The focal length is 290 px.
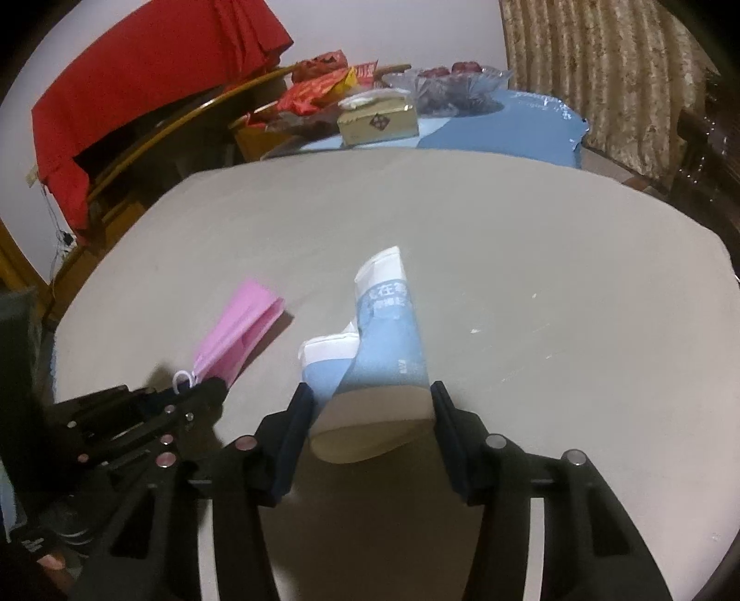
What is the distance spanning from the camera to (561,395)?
11.8 cm

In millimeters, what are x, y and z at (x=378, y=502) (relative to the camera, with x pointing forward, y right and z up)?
(111, 3, -87)

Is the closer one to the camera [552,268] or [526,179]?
[552,268]

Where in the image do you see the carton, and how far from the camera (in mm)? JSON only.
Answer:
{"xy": [384, 342], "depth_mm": 123}

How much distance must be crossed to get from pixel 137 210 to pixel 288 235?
110.1cm

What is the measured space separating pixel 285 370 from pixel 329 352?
0.154 ft

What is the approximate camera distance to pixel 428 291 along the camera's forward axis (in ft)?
0.588

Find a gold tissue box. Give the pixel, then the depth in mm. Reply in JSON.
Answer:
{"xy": [377, 121], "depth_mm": 342}

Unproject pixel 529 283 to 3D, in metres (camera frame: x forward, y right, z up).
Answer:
(0.163, 0.102, 0.021)

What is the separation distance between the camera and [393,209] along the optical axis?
0.246m

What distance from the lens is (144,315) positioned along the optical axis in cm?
26.3

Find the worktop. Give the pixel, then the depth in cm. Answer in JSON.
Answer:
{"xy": [555, 278], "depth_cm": 16.0}

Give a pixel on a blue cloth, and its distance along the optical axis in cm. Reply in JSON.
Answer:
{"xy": [518, 125], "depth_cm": 34.8}

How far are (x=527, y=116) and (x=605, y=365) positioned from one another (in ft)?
1.685

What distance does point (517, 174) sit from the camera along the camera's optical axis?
241mm

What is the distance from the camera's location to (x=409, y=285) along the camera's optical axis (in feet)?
0.611

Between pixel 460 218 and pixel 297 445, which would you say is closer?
pixel 297 445

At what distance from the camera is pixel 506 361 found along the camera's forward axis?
138 millimetres

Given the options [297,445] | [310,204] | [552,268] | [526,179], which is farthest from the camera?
[310,204]

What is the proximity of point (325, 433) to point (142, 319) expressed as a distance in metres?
0.311

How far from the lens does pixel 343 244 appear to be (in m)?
0.230

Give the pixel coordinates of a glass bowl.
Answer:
[444,83]
